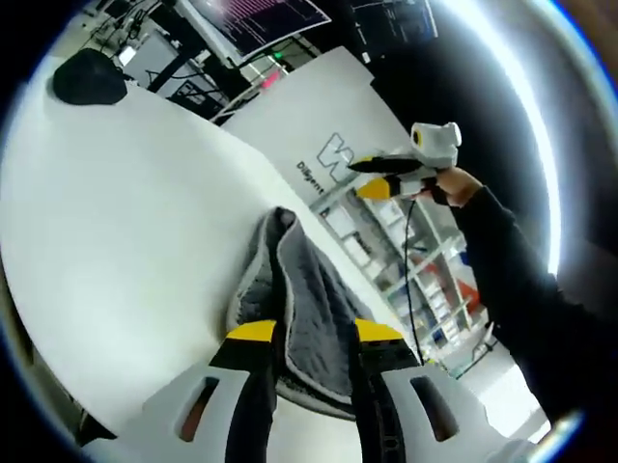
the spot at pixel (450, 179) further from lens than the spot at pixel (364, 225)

No

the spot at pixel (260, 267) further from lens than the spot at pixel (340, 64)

No

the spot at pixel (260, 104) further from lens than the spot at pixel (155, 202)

Yes

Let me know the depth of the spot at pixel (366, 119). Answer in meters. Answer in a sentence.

It's roughly 2.6 m from the lens.

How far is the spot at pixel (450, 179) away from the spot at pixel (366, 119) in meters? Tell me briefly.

2.8 m or so.

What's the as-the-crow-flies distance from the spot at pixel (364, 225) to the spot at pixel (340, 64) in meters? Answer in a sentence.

It comes to 2.5 m.

